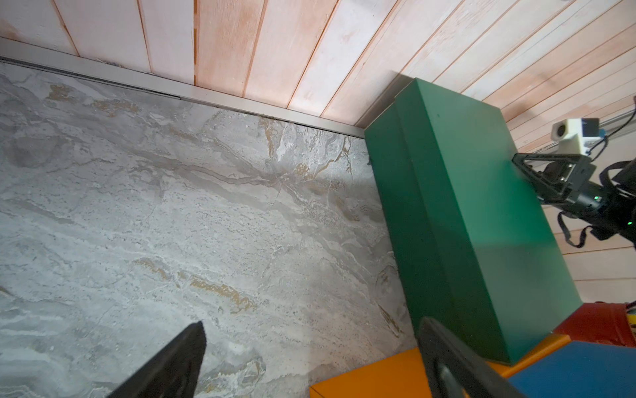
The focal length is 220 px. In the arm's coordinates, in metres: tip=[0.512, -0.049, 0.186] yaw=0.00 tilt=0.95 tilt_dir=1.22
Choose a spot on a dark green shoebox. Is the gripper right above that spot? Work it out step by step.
Dark green shoebox: at (482, 224)
Going straight down, the gripper lands at: (242, 314)
Gap right in the image ≈ 0.254 m
Gap up in the image ≈ 0.093 m
Image right, in the arm's axes = (cos(yaw), sin(yaw)) = (cos(0.00), sin(0.00)) = (1.000, 0.000)
Image up, in the arm's axes = (-sin(yaw), cos(yaw)) = (0.000, 1.000)
Move = gap right * image right + gap up * image up = 0.254 * (1.000, 0.000) + 0.093 * (0.000, 1.000) = (0.254, 0.093) m
Target = tip + move = (0.512, -0.049) + (0.254, 0.093) = (0.766, 0.044) m
Distance to move = sqrt(0.254^2 + 0.093^2) = 0.270 m
Lined up (within 0.02 m)? 0.270 >= 0.02, so no
